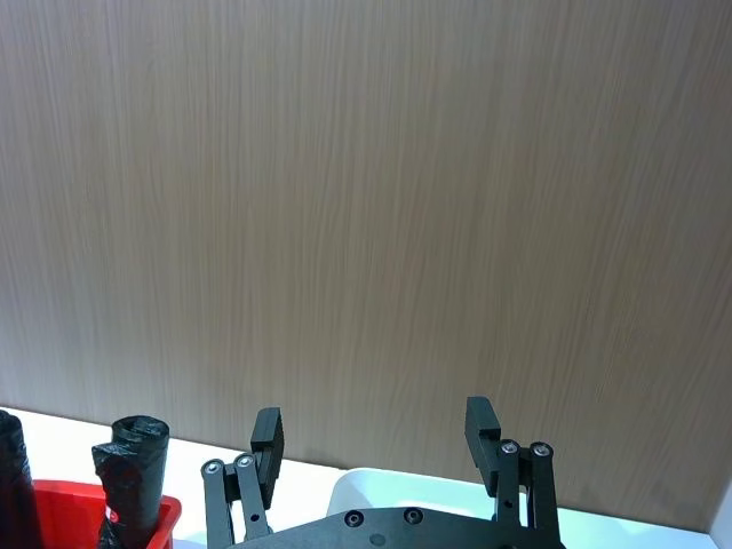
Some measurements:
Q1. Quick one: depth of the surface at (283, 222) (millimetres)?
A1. about 483 millimetres

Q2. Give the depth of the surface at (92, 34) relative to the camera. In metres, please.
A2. about 0.454 metres

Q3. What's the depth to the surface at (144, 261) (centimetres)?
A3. about 52.6 centimetres

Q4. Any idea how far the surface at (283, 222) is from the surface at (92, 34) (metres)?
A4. about 0.269 metres

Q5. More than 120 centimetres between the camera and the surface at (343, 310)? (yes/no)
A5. no

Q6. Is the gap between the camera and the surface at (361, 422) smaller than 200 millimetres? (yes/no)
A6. no

